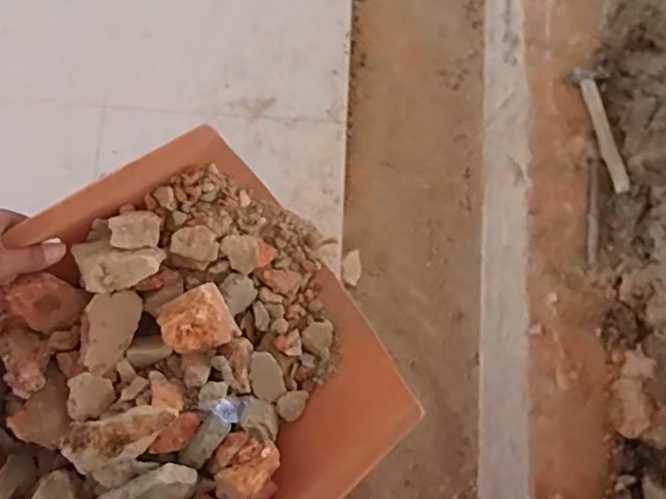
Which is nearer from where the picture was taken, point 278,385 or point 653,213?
point 278,385

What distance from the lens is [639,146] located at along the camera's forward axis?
49.95 inches

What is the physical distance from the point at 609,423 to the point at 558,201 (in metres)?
0.43

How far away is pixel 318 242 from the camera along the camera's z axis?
597mm

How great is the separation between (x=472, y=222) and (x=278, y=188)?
1.529 feet

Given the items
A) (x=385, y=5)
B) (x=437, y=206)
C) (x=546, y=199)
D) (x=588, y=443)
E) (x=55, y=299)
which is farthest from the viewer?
(x=385, y=5)

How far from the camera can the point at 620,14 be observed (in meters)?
1.37

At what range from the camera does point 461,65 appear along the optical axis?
1634mm

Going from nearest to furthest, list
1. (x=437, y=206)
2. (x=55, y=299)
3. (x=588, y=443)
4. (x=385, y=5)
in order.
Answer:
(x=55, y=299) < (x=588, y=443) < (x=437, y=206) < (x=385, y=5)

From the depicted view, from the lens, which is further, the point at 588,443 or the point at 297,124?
the point at 297,124

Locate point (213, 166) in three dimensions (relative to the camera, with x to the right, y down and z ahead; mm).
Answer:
(-109, -74, 537)

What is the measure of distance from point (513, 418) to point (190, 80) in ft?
3.50

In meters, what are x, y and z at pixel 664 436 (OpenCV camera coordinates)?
(0.540, 0.313, 1.078)

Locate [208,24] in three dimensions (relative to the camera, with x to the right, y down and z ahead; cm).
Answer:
(-32.5, -57.3, 155.8)

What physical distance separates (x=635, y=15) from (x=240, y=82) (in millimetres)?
854

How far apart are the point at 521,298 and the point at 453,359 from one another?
225 millimetres

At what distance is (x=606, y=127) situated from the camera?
130.1 cm

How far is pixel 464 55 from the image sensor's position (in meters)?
1.64

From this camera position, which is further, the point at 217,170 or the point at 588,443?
the point at 588,443

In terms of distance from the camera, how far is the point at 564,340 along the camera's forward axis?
3.935 feet

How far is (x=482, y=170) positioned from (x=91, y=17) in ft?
3.49

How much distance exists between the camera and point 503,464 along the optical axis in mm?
1226

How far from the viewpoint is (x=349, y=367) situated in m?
0.56
